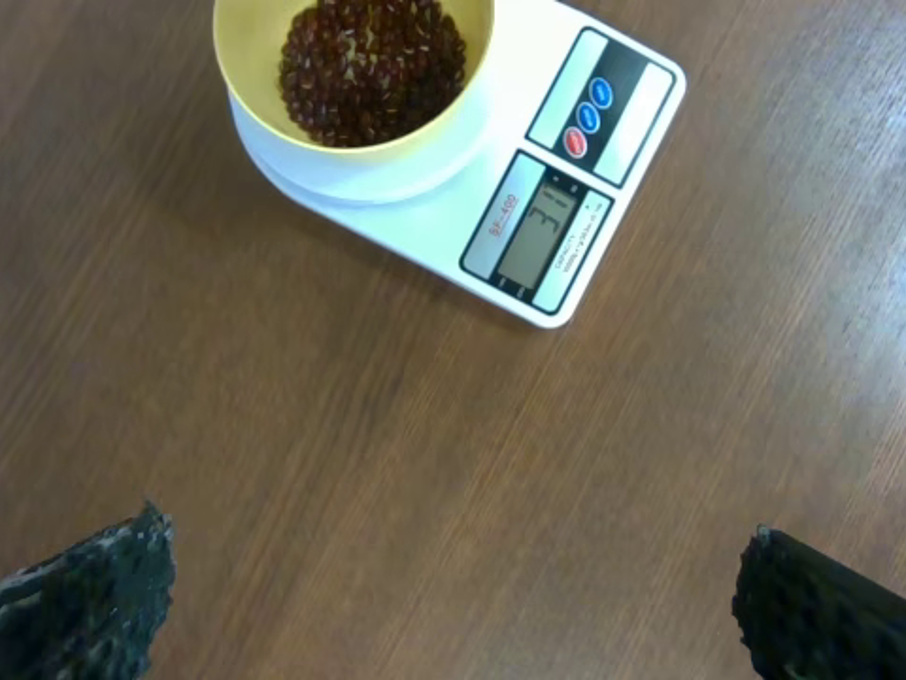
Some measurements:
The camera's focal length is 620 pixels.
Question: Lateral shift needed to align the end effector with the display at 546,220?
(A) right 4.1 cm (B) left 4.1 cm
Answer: A

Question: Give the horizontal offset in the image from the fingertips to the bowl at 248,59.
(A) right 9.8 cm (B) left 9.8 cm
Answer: B

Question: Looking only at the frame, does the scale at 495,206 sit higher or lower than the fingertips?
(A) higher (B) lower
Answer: A

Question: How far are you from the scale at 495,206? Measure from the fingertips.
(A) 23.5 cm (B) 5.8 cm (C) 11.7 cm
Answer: A

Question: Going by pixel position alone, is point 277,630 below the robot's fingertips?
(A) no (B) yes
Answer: B

